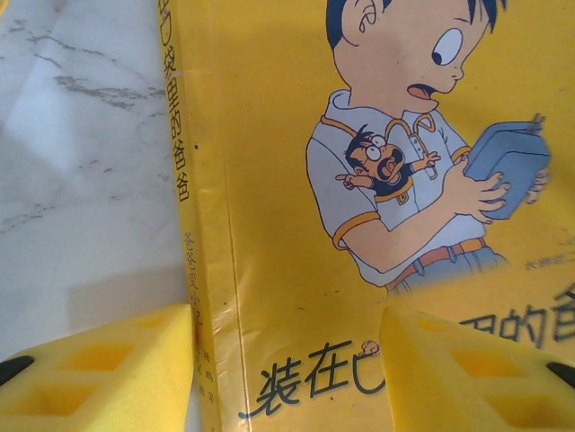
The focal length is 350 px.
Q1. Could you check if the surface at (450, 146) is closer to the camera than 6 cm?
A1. No.

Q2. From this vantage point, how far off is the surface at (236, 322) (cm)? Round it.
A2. ~10 cm.

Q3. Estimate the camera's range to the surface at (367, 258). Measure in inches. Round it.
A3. ~4 in.

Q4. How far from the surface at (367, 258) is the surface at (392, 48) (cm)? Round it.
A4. ~7 cm.

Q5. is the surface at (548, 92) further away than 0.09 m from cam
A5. Yes.

